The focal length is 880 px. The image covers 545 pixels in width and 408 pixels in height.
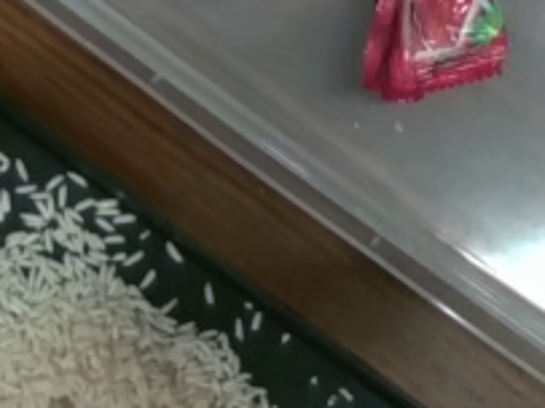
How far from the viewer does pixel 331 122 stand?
0.913 ft

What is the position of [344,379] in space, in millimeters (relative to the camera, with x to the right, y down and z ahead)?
(23, 55, 276)

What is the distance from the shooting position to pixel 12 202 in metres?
0.283

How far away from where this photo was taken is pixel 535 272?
0.896 feet

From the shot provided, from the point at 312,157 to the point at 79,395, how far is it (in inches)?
3.97

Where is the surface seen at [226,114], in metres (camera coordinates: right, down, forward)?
(-0.013, -0.027, 0.270)

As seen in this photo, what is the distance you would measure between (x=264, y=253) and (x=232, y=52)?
0.064 meters

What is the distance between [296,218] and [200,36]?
0.212 feet

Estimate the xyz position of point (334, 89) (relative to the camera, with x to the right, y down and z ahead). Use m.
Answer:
(0.020, -0.036, 0.279)

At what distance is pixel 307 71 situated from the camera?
27.9 centimetres

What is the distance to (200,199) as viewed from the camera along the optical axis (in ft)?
0.926

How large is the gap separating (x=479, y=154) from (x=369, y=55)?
53 millimetres

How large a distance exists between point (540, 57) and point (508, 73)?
1.2 cm

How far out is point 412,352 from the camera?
0.277m

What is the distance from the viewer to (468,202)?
275 mm

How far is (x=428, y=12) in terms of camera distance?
24.8cm

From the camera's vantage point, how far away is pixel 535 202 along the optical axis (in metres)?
0.274
